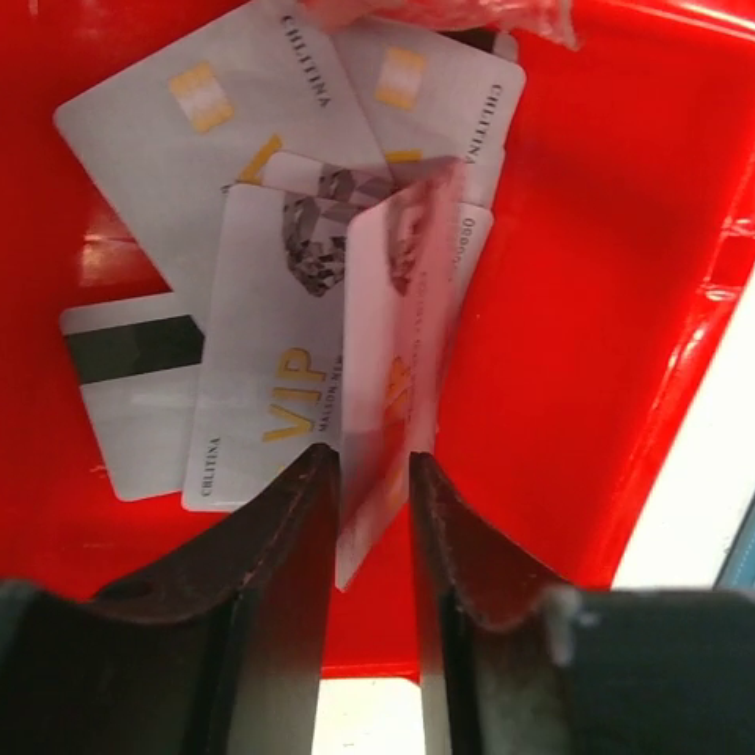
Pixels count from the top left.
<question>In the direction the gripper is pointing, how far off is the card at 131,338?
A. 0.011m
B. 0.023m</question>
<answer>B</answer>
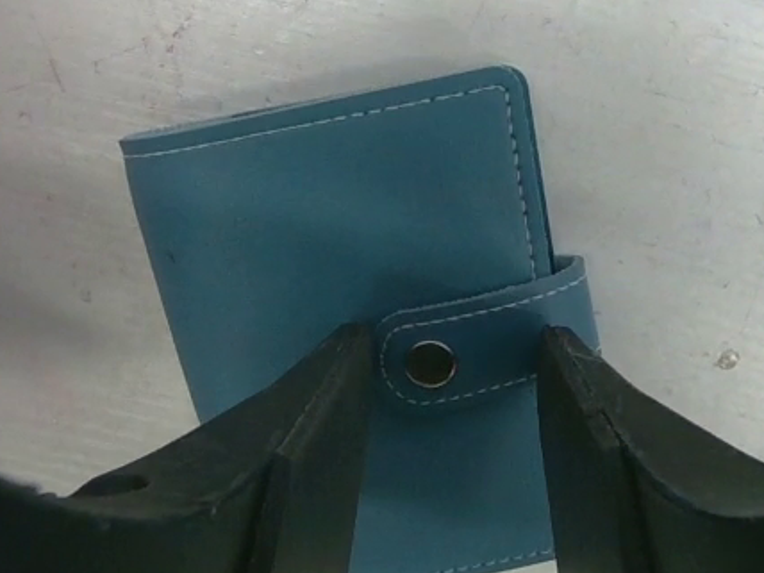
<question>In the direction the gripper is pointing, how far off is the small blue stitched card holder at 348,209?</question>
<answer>0.016m</answer>
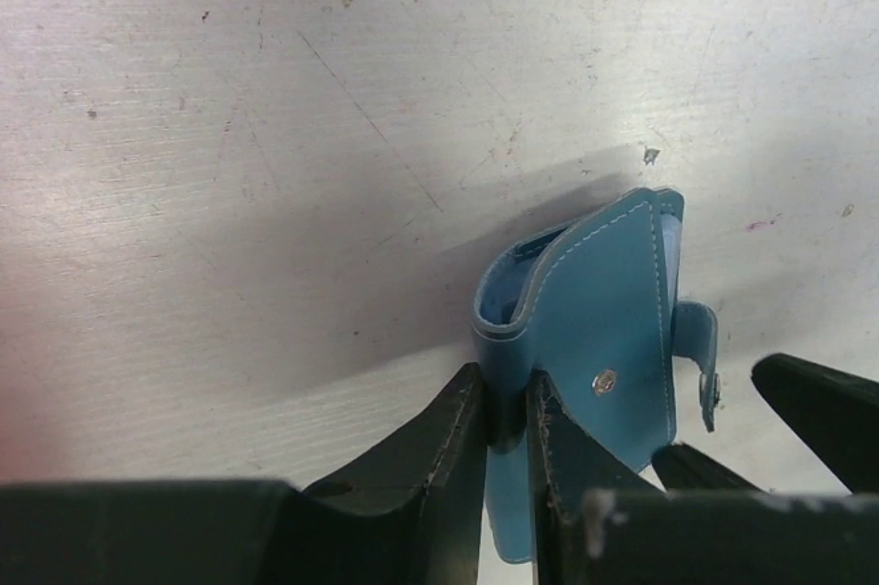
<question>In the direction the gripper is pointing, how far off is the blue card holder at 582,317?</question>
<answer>0.011m</answer>
